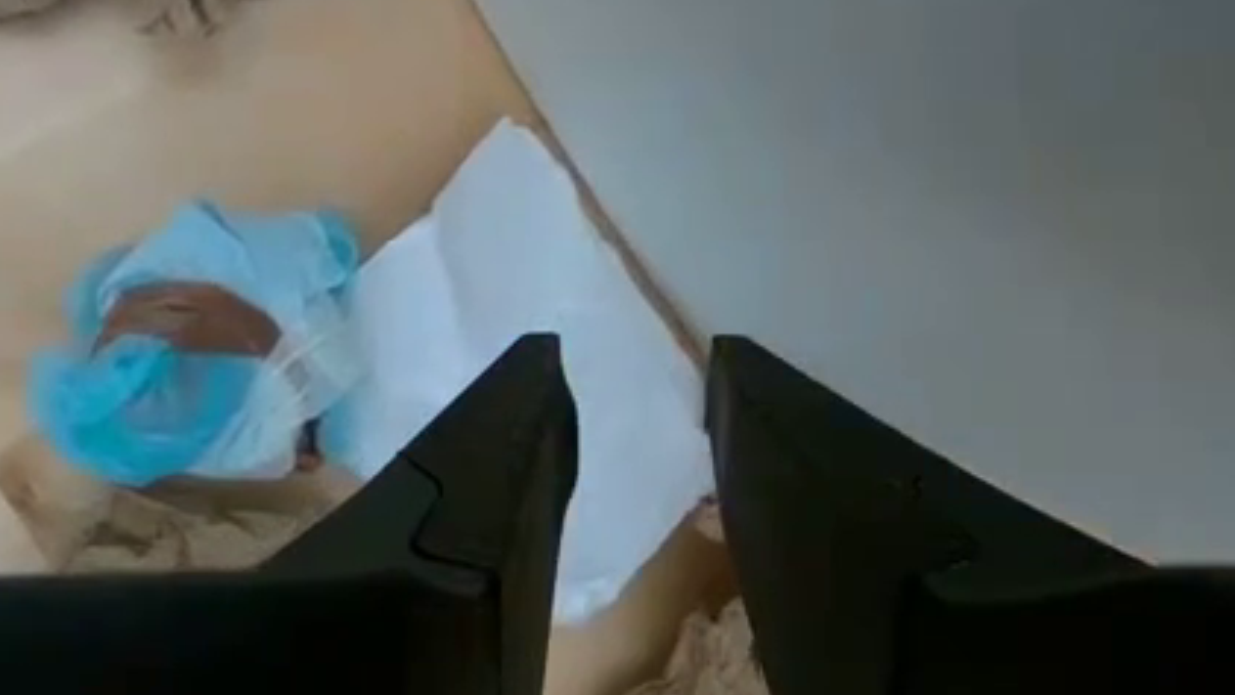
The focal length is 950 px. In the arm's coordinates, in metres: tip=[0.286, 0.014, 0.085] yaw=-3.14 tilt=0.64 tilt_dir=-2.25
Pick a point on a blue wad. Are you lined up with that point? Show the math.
Blue wad: at (183, 368)
Spot straight below the gripper: (431, 367)
Error right in the image ≈ -0.046 m
Error up in the image ≈ 0.001 m
Image right, in the arm's axes = (cos(yaw), sin(yaw)) = (cos(-3.14), sin(-3.14)) = (-1.000, -0.002)
Image up, in the arm's axes = (-sin(yaw), cos(yaw)) = (0.002, -1.000)
Move = error right · image right + error up · image up = -0.046 · (-1.000, -0.002) + 0.001 · (0.002, -1.000) = (0.046, -0.001) m
Target = tip + move = (0.286, 0.014) + (0.046, -0.001) = (0.332, 0.013) m
Distance to move = √(0.046² + (-0.001)²) = 0.046 m
Lined up (within 0.02 m)? 0.046 ≥ 0.02, so no
